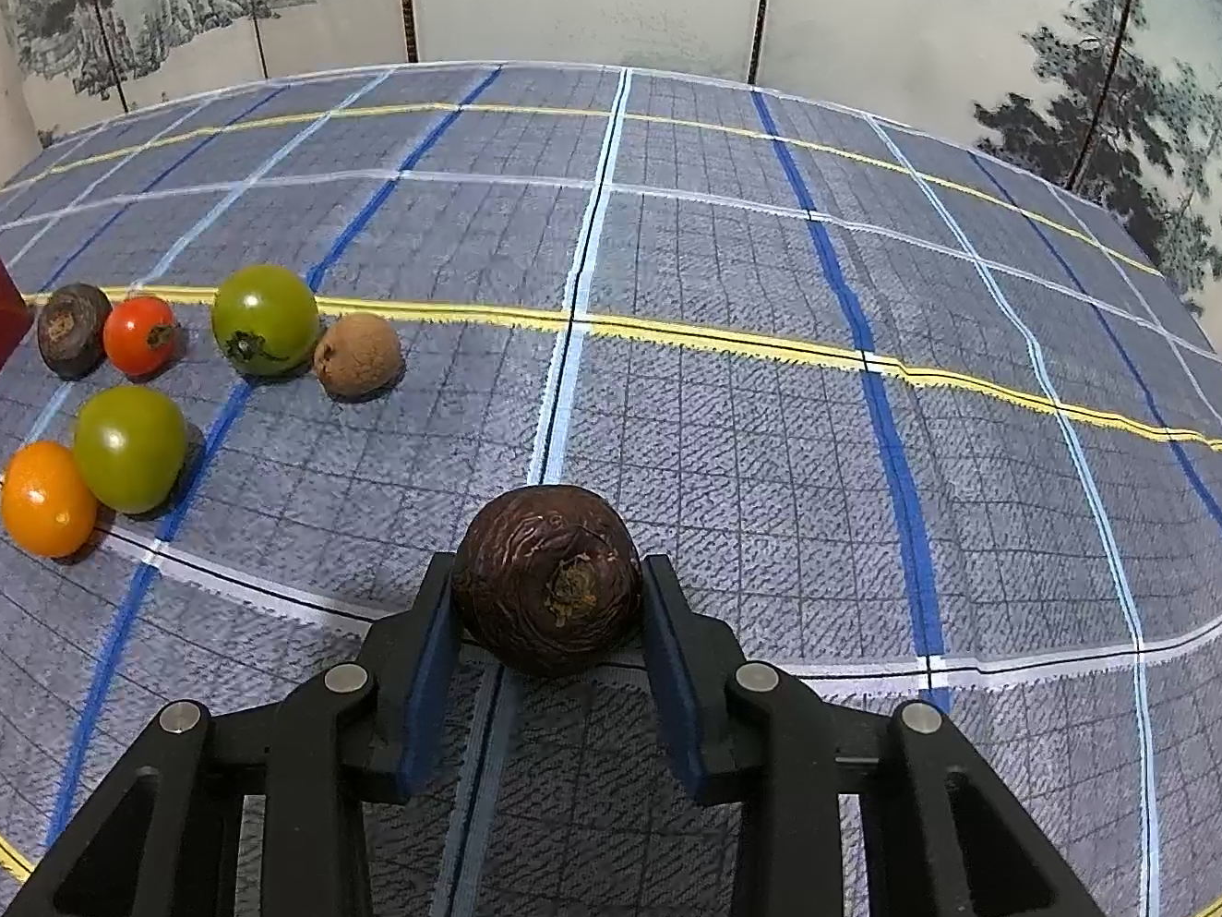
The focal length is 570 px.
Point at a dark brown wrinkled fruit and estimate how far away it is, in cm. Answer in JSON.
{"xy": [545, 582], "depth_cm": 10.2}
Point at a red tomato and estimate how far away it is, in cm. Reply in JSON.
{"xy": [139, 332], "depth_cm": 16.3}
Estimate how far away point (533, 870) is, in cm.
8.7
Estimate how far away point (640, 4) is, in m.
0.60
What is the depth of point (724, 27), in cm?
59.7
